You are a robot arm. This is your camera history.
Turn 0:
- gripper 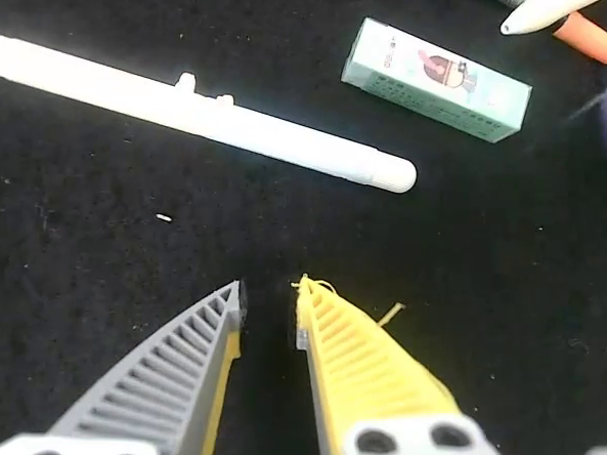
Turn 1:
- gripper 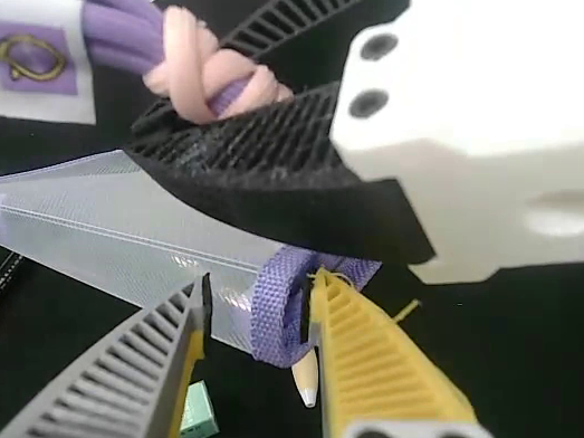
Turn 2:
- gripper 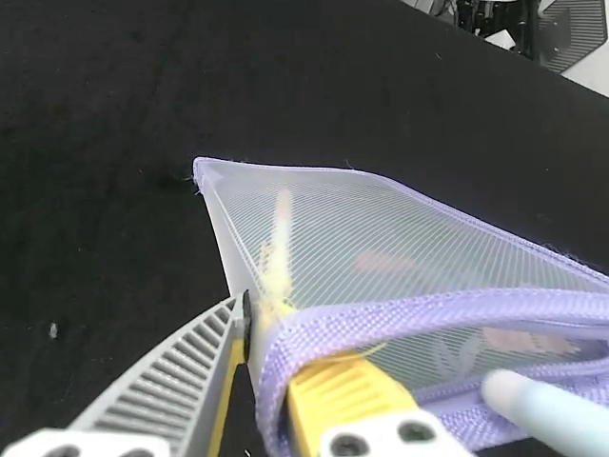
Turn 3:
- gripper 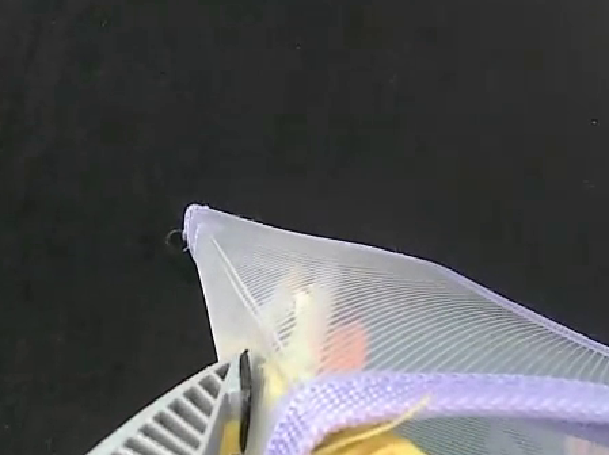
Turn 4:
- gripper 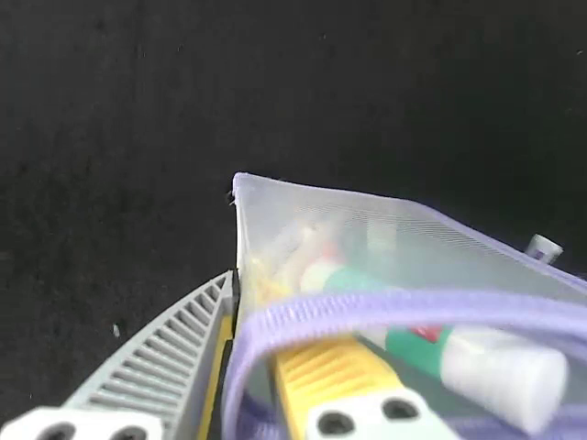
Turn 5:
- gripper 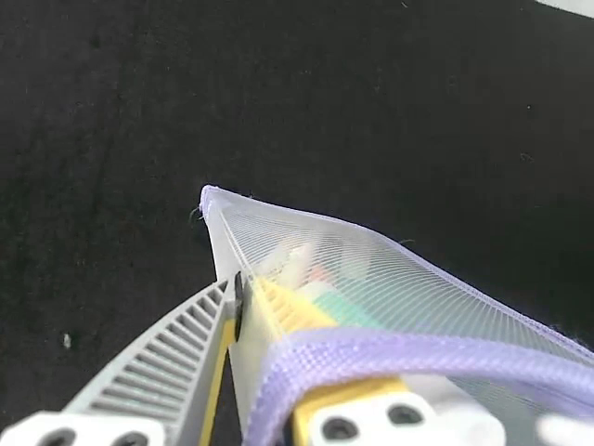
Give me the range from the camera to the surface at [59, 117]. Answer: The surface at [59, 117] appears at a camera distance of 294 millimetres.
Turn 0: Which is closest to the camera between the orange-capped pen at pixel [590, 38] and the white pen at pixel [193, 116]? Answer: Between the orange-capped pen at pixel [590, 38] and the white pen at pixel [193, 116], the lens is nearest to the white pen.
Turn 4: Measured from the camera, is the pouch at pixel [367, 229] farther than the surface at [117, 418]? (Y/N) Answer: Y.
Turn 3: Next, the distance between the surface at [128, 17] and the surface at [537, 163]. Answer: The segment joining the surface at [128, 17] and the surface at [537, 163] has a length of 242 millimetres.
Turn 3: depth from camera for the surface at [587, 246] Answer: Relative to the camera, the surface at [587, 246] sits at a depth of 355 millimetres.
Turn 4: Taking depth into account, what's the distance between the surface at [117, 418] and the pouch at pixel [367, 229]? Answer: The distance from the surface at [117, 418] to the pouch at pixel [367, 229] is 200 millimetres.
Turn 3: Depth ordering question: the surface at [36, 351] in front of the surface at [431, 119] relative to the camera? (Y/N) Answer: Y.
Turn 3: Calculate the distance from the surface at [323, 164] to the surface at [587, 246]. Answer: The surface at [323, 164] and the surface at [587, 246] sit about 161 millimetres from each other.
